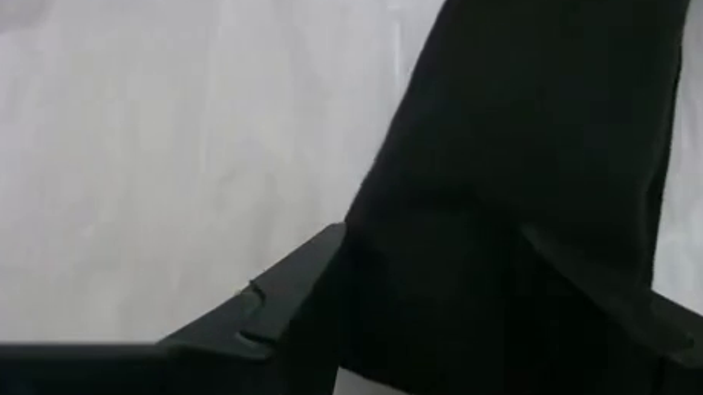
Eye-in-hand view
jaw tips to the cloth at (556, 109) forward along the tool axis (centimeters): 3
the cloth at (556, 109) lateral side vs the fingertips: right
